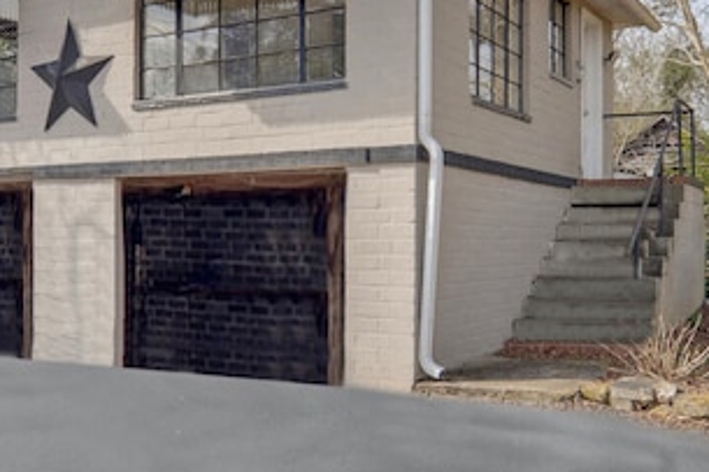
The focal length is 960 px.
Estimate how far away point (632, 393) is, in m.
7.336
